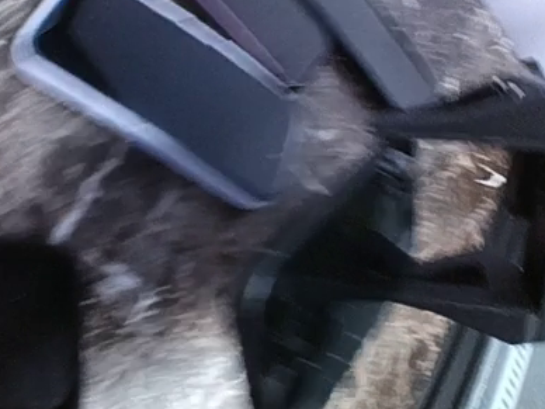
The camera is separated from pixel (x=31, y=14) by 20.4 centimeters.
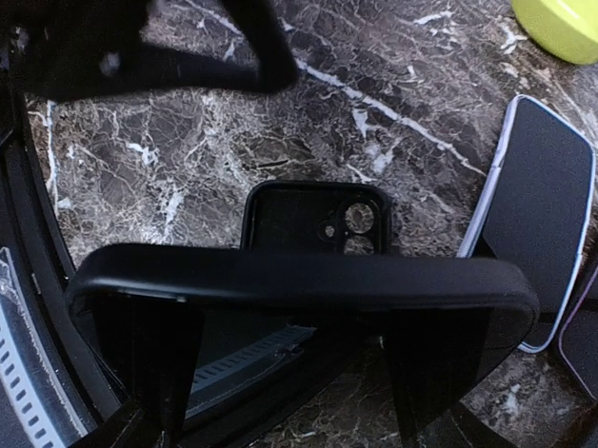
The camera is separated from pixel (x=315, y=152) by 18.4 centimeters.
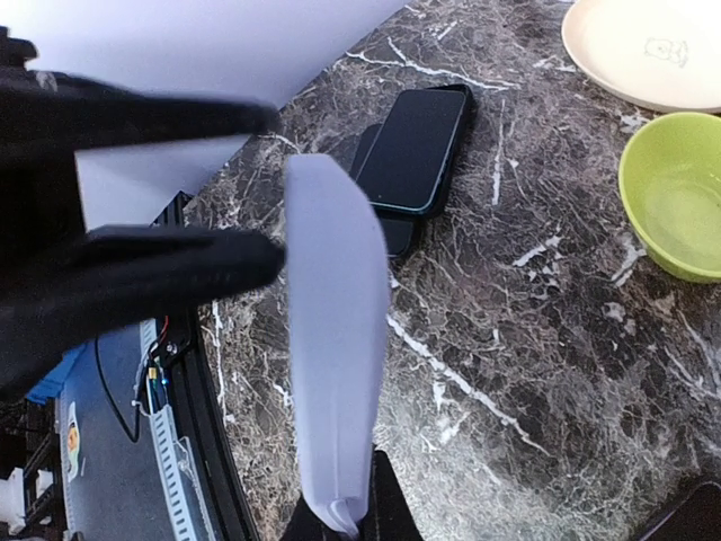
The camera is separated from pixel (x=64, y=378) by 63.1 centimeters.
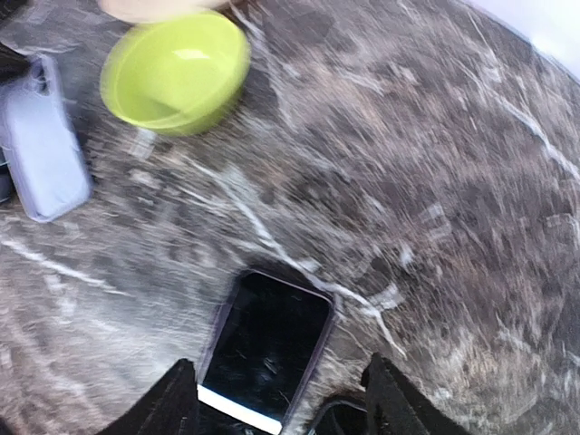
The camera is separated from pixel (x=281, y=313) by 21.0 centimeters.
